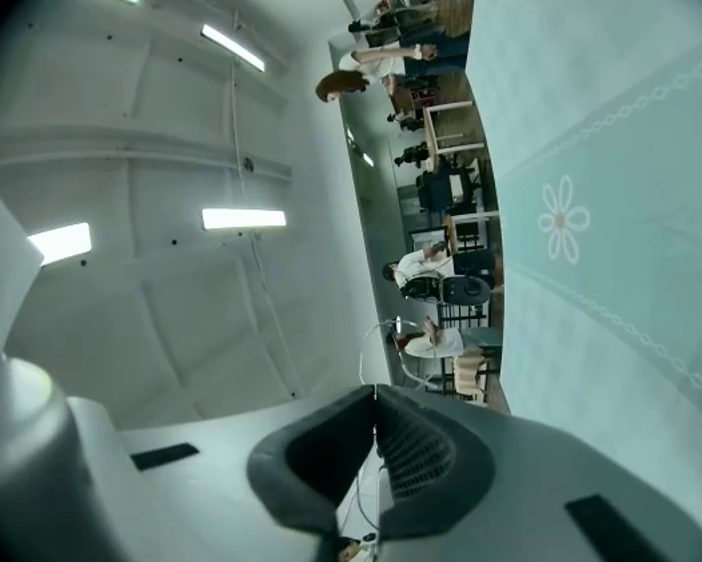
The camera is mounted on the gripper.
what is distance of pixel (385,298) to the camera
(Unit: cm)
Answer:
The depth is 625.3 centimeters.
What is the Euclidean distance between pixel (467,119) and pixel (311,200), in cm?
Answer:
Best guess: 309.3 centimeters.
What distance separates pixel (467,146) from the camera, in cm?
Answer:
Roughly 217.7 centimeters.
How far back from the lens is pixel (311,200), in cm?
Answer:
Pixel (311,200) sits about 361.3 centimeters away.
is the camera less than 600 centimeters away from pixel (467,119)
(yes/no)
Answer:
Yes
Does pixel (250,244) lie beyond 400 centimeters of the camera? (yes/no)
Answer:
No
